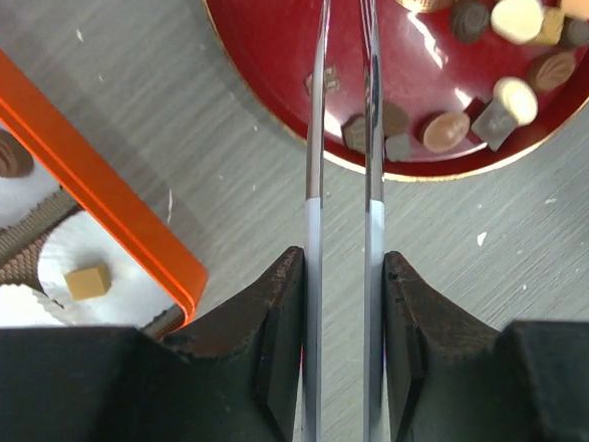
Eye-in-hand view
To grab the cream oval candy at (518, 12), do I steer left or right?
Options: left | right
right
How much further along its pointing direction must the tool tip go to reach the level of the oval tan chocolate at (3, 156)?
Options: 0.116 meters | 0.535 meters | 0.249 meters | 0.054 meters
0.116 meters
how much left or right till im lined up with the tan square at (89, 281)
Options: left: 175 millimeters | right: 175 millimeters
left: 175 millimeters
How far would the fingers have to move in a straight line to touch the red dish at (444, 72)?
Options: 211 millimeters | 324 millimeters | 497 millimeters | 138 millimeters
211 millimeters
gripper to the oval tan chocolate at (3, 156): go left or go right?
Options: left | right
left
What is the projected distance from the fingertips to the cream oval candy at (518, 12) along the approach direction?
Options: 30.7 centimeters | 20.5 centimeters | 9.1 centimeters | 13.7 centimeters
20.5 centimeters
